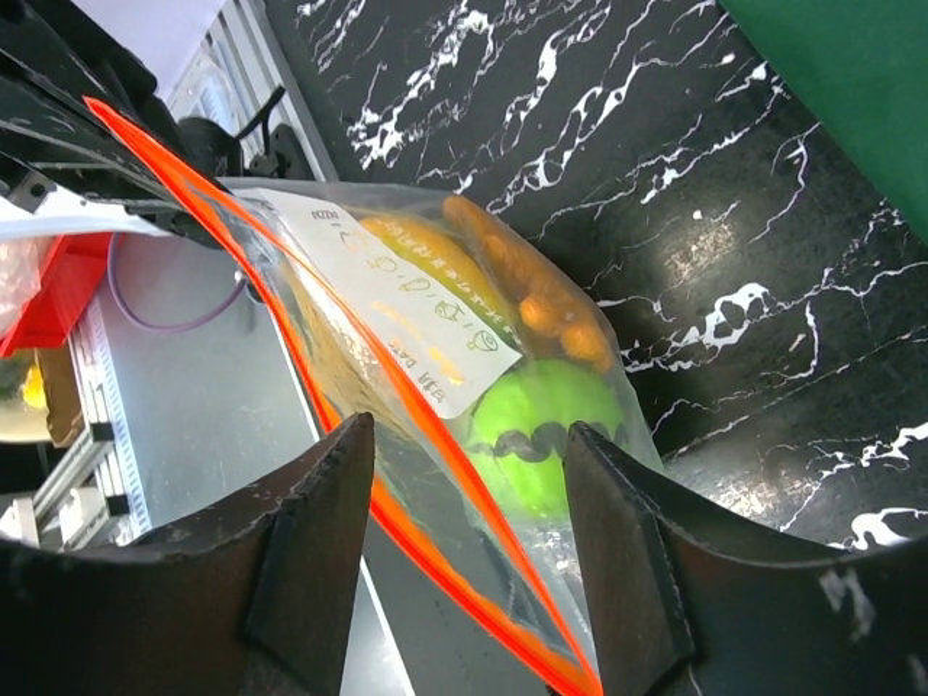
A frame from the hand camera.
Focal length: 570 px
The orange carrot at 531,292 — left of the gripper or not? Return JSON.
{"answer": false}
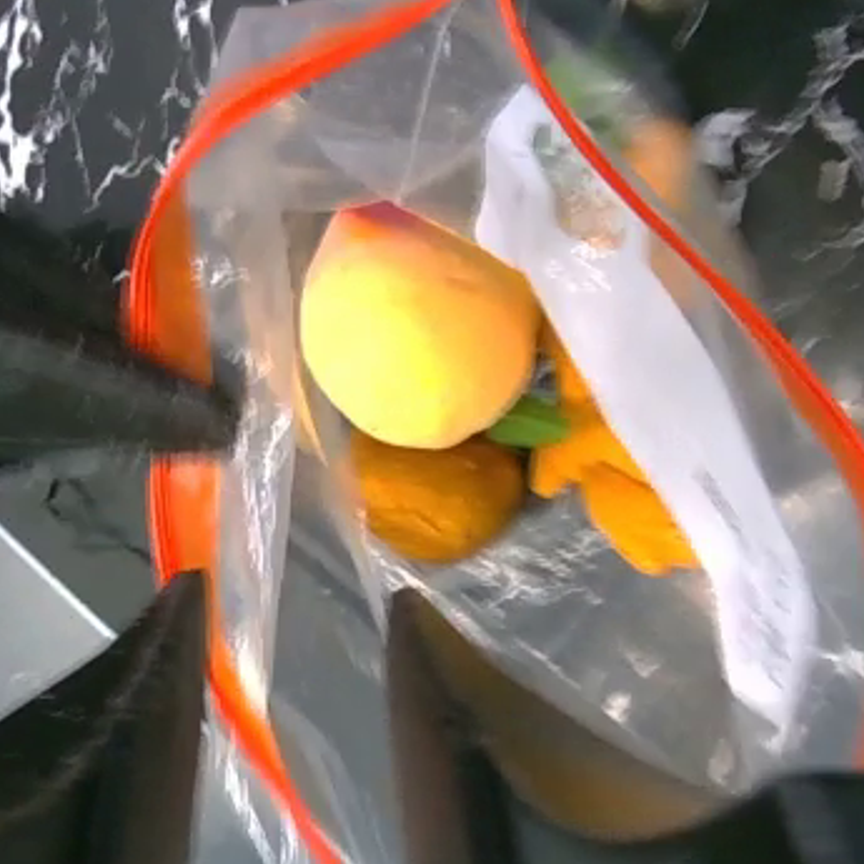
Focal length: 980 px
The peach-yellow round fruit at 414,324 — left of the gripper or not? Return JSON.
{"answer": false}
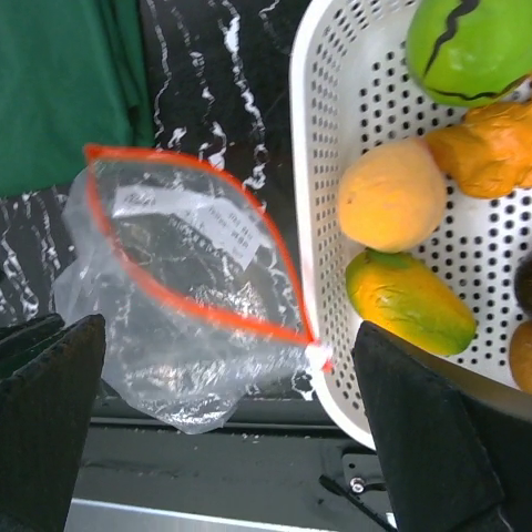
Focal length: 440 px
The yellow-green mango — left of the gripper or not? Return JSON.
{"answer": false}
